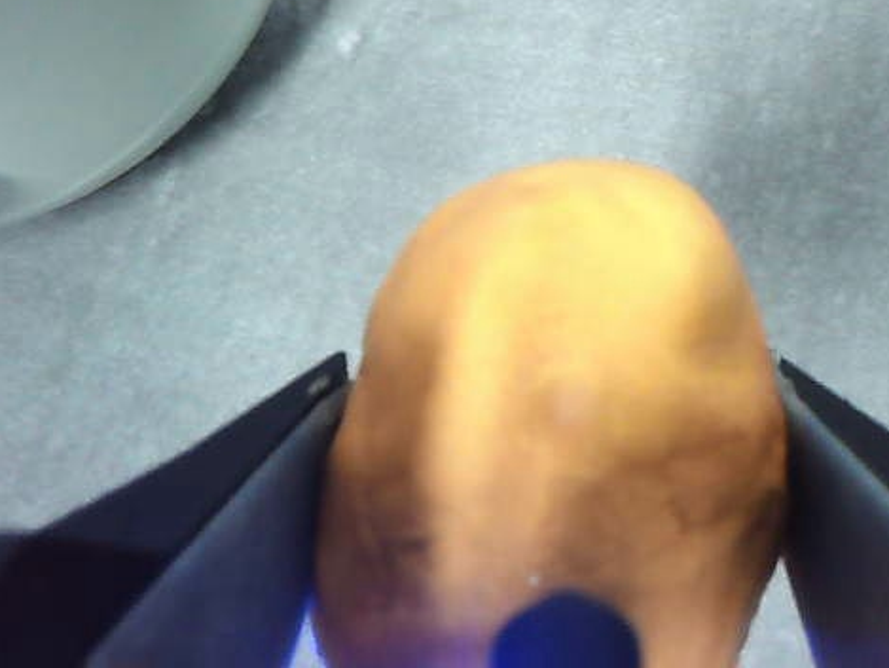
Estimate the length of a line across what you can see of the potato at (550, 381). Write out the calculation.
True size ≈ 5.2 cm
Opposite edges: (550, 164), (550, 591)
Size in the image = 591 - 164 = 427 px
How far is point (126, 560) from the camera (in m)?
0.072
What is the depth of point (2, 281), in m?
0.304
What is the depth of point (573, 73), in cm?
28.9
